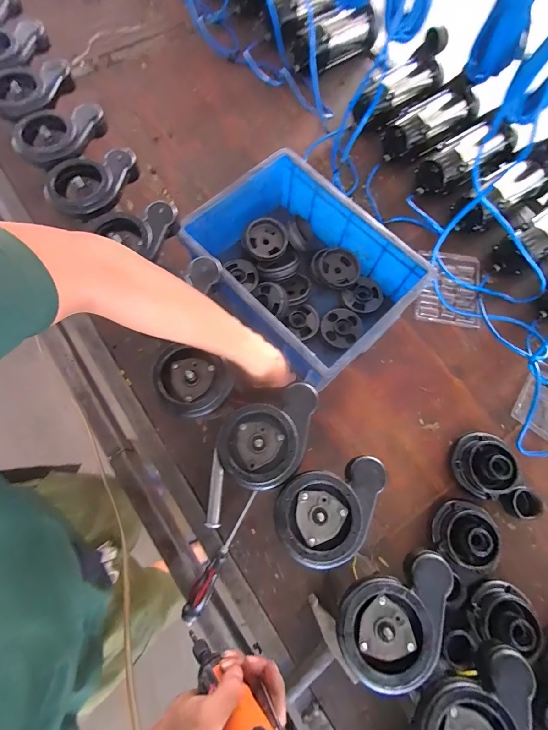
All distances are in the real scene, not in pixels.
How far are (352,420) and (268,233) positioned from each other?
44.2 centimetres

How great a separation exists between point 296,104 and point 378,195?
0.341 meters

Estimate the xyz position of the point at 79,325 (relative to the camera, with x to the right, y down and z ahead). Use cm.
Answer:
(-40.0, -8.2, 69.0)

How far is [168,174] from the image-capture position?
0.872m

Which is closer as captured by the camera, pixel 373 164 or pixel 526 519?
pixel 526 519

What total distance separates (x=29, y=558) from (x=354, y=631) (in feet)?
1.268

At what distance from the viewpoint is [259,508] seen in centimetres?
61.9

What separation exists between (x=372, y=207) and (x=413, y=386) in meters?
0.472

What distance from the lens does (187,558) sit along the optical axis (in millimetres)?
578

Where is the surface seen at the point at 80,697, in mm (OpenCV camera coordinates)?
(-247, 426, 428)

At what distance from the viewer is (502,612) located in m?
0.526

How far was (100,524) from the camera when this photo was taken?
1.945ft

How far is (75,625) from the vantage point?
16.40 inches

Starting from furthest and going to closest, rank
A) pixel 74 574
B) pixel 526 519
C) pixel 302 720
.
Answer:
pixel 526 519, pixel 302 720, pixel 74 574

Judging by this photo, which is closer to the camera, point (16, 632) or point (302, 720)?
point (16, 632)

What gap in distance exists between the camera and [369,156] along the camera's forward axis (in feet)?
2.859

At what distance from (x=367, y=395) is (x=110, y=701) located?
0.822 m

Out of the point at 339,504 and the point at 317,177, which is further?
the point at 317,177

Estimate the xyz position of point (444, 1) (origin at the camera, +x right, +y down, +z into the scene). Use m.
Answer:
(0.396, -0.845, 0.776)

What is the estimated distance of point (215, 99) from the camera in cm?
91.6

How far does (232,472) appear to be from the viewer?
458 millimetres

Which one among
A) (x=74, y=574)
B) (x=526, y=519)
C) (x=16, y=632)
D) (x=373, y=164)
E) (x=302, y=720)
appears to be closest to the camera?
(x=16, y=632)

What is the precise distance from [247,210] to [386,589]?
72.8cm
